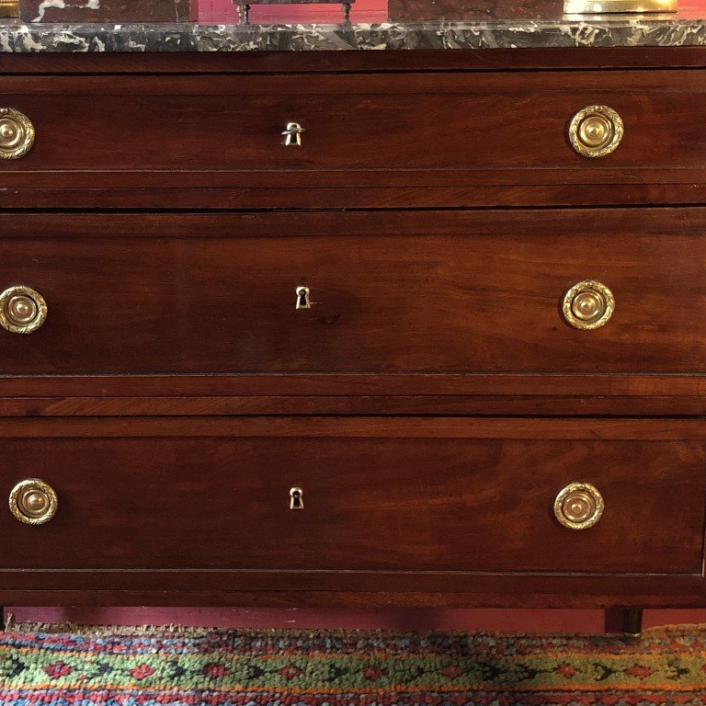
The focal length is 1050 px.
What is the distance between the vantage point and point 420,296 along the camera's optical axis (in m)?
1.27

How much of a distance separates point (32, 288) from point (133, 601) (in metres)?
0.43

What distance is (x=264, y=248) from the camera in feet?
4.11

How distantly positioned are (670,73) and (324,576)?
0.75 metres

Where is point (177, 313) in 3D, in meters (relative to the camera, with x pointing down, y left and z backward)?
(-0.05, 0.22, -1.27)

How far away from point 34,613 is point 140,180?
1.08m

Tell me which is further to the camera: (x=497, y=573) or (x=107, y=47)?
(x=497, y=573)

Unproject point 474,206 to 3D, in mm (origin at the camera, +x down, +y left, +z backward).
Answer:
(-174, -144, -1241)

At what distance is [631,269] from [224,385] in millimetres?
513

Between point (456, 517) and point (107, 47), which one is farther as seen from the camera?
point (456, 517)

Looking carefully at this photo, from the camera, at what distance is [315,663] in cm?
186

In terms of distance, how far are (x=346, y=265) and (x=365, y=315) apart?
0.07 meters

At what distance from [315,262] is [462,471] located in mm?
327

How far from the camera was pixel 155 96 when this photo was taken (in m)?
1.19

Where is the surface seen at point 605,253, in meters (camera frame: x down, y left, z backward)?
(-0.12, -0.30, -1.26)

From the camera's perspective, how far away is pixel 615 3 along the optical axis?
1.38 m

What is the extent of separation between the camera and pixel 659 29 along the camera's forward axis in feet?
3.80

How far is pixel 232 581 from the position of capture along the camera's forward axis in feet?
4.52

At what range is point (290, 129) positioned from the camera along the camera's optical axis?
1.20 m

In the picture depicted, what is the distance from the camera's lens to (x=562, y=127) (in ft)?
3.99
